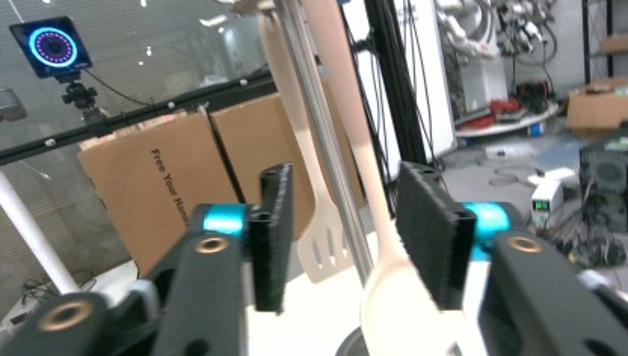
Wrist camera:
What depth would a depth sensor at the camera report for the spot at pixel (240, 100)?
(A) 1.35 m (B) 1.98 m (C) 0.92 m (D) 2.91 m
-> (B)
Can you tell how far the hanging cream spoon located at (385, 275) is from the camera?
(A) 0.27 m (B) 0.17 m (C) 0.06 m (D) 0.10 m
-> (A)
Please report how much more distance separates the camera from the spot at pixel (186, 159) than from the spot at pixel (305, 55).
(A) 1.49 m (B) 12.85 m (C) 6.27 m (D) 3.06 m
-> (A)
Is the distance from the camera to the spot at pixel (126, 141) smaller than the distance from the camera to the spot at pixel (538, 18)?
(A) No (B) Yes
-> (B)
